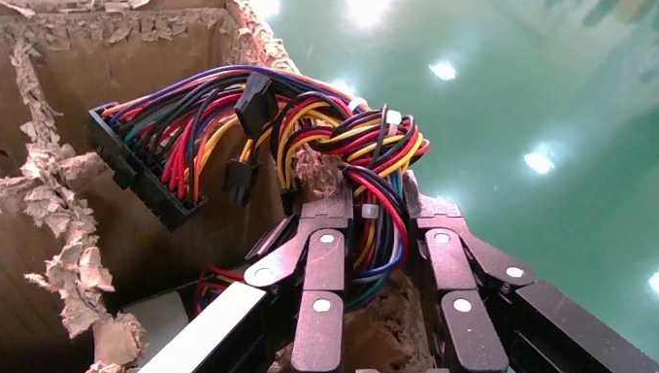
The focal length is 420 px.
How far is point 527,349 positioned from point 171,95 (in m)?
0.144

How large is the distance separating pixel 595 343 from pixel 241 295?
0.069 m

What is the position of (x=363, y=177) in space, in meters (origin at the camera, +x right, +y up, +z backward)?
(0.010, 0.003, -0.130)

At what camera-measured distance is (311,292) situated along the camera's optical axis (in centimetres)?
8.9

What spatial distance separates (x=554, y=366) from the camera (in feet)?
0.267

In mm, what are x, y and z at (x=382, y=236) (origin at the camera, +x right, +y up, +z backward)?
(16, -15, -129)

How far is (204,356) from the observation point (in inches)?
3.00

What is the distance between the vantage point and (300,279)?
0.332 ft

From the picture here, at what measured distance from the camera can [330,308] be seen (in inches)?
3.33

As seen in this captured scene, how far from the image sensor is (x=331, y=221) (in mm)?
118

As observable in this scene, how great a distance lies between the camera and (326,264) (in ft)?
0.321

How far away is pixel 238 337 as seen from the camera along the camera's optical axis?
0.085 metres

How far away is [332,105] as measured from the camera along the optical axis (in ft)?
0.465

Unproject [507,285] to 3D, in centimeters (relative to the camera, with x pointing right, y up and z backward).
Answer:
(3.9, -2.2, -9.3)
